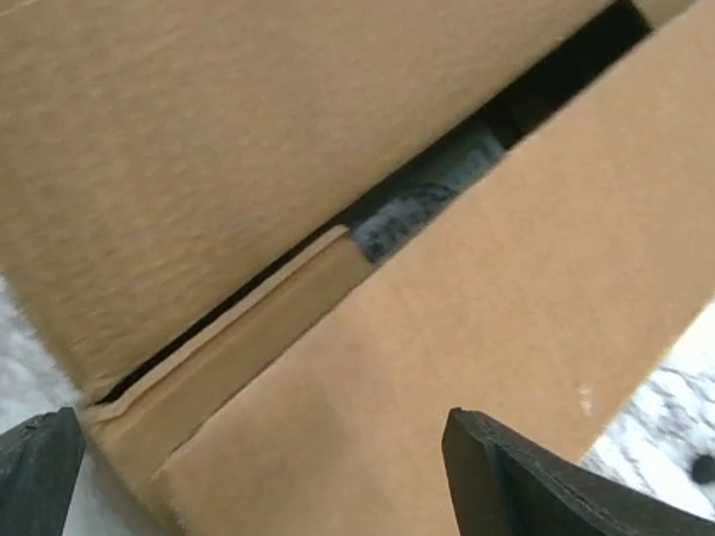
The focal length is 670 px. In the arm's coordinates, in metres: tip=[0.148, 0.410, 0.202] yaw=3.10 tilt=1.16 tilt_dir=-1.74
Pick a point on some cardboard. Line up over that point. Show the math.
Cardboard: pixel (330, 457)
Going straight down, the gripper lands at: (237, 443)
Gap right in the picture ≈ 0.029 m
Gap up in the picture ≈ -0.002 m
Picture right, in the arm's axes = (cos(yaw), sin(yaw)) = (cos(3.10), sin(3.10)) = (-0.999, 0.042)
Picture up, in the arm's axes = (-sin(yaw), cos(yaw)) = (-0.042, -0.999)
Move = gap right × picture right + gap up × picture up = 0.029 × (-0.999, 0.042) + (-0.002) × (-0.042, -0.999) = (-0.029, 0.003) m
Goal = tip + move = (0.148, 0.410) + (-0.029, 0.003) = (0.119, 0.413) m
Length of the move = √((-0.029)² + 0.003²) = 0.029 m
Lined up to begin with (within 0.02 m)? 0.029 ≥ 0.02, so no
